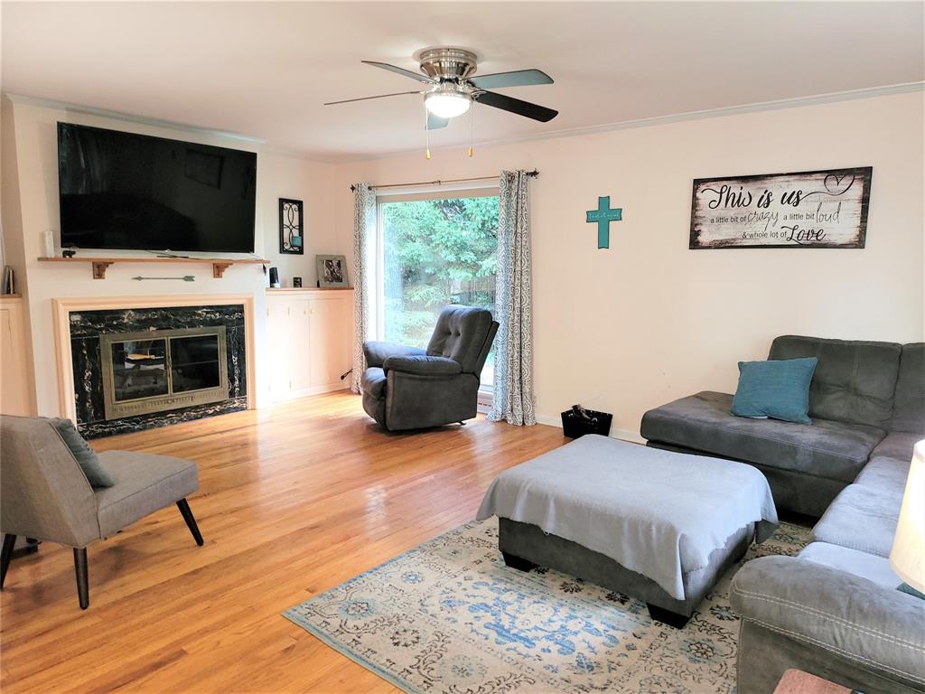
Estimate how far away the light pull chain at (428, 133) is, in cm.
360.6
